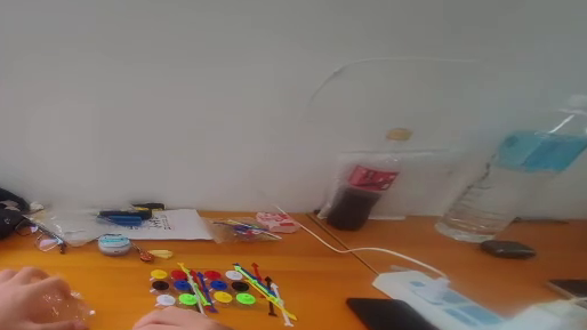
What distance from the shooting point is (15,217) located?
49.0cm

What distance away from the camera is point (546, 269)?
783 millimetres

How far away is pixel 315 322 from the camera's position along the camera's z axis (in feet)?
1.563

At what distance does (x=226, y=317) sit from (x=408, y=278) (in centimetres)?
28.8

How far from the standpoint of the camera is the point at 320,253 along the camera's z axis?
67.6 cm

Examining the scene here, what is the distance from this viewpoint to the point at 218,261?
0.568 meters

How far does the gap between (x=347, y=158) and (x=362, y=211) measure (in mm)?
132

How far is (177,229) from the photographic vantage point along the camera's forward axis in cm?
63.0

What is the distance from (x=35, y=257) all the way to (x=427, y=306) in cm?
53.9

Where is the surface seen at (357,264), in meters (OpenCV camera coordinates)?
(0.100, 0.212, 0.666)

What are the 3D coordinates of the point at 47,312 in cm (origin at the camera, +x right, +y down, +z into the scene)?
(-24.2, 20.9, 30.6)

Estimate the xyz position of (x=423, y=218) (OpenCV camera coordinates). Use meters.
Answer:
(0.241, 0.155, 0.933)

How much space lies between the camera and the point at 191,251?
571 mm

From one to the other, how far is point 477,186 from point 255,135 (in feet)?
1.382

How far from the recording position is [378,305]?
55.1 centimetres

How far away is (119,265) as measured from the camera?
0.481 m
